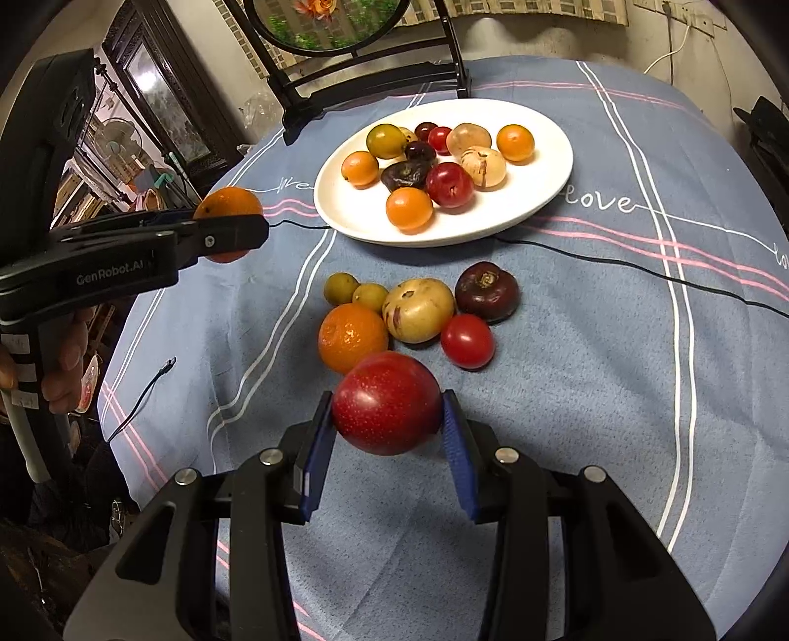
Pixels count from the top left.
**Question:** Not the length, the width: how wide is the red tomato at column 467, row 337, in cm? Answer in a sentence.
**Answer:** The red tomato at column 467, row 337 measures 3.2 centimetres across.

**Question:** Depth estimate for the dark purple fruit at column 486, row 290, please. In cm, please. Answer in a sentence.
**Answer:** The dark purple fruit at column 486, row 290 appears at a camera distance of 17.8 centimetres.

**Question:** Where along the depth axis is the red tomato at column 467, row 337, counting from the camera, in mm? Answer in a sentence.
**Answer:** The red tomato at column 467, row 337 has a depth from the camera of 162 millimetres.

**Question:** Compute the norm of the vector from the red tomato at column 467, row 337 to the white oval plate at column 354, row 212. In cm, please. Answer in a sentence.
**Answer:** The Euclidean distance from the red tomato at column 467, row 337 to the white oval plate at column 354, row 212 measures 17.7 centimetres.

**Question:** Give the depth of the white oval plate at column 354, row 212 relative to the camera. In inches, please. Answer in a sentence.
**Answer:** From the viewpoint of this photo, the white oval plate at column 354, row 212 is 10.8 inches away.

